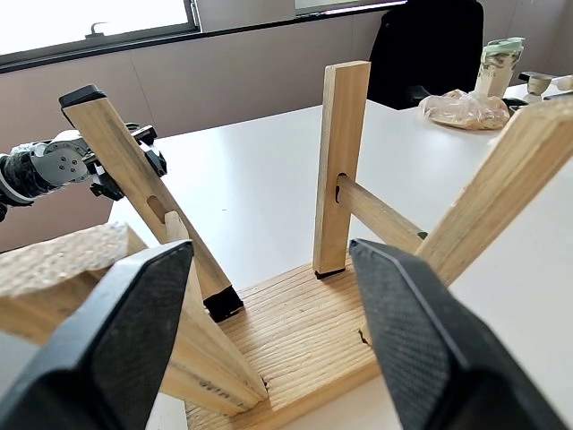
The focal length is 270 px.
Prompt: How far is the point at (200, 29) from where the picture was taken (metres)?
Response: The camera is 1.105 metres from the point at (200, 29).

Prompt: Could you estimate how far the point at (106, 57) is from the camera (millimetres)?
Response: Depth: 1046 millimetres.

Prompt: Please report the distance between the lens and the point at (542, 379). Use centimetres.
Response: About 23.1 centimetres from the camera.

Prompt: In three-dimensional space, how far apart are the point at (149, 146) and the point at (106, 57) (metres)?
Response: roughly 1.099 metres

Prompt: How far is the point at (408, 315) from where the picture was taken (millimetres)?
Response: It's 65 millimetres away.

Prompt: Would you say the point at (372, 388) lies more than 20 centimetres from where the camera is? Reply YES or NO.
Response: YES.

